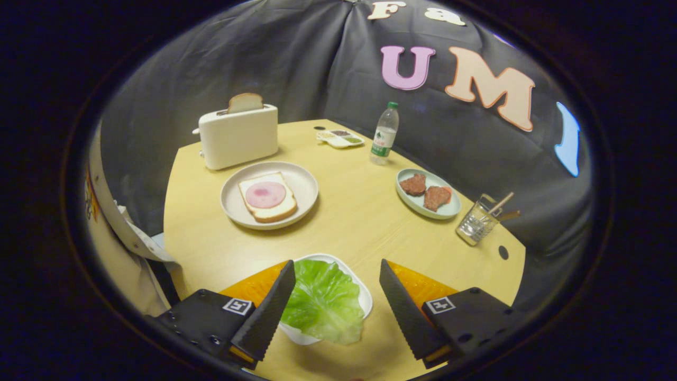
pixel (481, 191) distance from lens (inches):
20
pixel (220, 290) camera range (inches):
7
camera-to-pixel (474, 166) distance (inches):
20
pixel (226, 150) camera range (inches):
14
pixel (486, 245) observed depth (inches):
13
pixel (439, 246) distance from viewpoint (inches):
12
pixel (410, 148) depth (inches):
28
